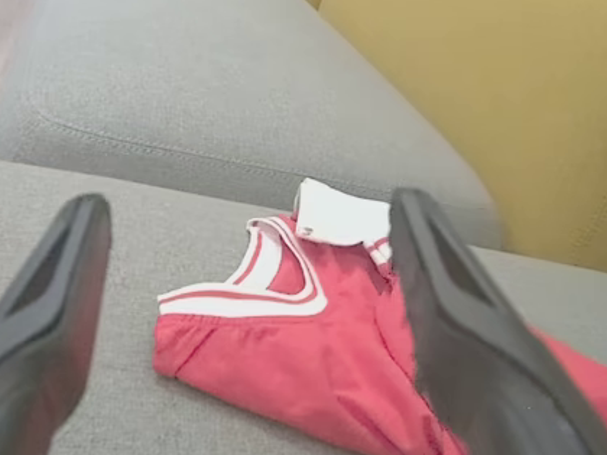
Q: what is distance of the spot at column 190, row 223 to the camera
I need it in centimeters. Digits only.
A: 45.7
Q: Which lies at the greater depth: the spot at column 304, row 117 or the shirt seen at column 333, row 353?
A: spot at column 304, row 117
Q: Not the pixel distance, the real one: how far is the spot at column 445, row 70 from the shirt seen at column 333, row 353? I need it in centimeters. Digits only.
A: 81.1
